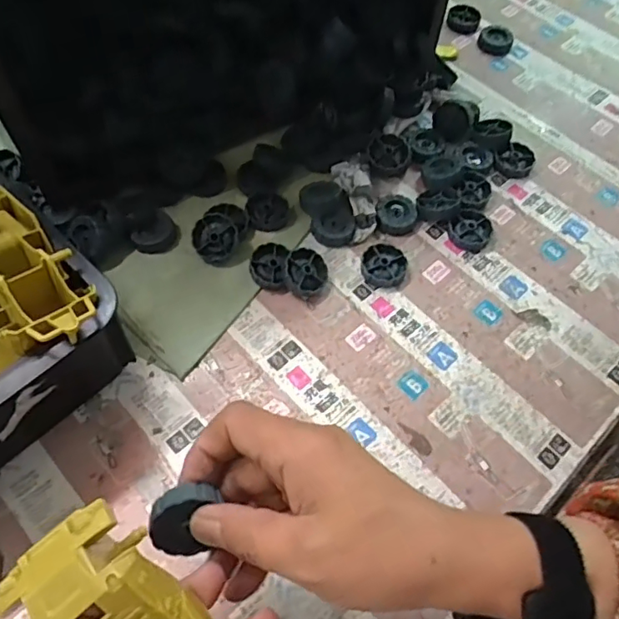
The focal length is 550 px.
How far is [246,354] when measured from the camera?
43.1 centimetres

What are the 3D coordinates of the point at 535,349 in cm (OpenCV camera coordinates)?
(18.1, 3.2, 44.0)

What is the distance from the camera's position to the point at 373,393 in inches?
16.55

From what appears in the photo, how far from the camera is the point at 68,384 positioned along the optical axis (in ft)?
1.315

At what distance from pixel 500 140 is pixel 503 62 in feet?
0.504

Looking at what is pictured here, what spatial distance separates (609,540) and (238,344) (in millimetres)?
278

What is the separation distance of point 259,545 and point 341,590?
0.040m

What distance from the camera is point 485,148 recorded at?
52.8cm

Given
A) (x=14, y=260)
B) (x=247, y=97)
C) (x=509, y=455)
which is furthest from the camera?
(x=247, y=97)

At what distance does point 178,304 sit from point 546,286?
1.025ft

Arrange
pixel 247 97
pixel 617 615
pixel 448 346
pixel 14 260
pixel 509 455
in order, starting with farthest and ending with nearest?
pixel 247 97 > pixel 448 346 > pixel 509 455 > pixel 14 260 > pixel 617 615

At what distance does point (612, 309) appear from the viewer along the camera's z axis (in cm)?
45.8

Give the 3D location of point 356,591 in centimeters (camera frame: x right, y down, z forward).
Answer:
(2.0, 11.8, 22.9)

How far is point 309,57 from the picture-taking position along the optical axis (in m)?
0.514

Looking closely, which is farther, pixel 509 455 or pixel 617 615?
pixel 509 455

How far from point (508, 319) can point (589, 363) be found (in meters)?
0.070

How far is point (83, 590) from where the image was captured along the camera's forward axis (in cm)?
21.3

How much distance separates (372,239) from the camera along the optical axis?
1.626ft

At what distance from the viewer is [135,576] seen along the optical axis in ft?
0.719

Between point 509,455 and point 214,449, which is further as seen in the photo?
point 509,455

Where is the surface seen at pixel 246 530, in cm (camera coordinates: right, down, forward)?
(-2.9, 10.0, 24.8)

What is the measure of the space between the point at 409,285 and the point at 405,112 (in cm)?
19.2

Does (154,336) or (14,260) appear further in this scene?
(154,336)
